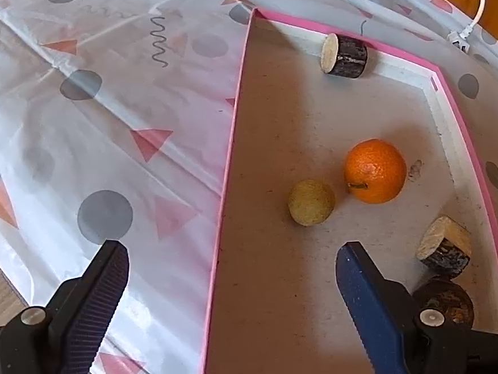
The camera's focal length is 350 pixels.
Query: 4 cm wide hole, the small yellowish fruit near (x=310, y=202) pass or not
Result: yes
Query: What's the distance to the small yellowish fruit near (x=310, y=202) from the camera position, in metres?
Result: From the lens, the small yellowish fruit near (x=310, y=202) is about 0.177 m away.
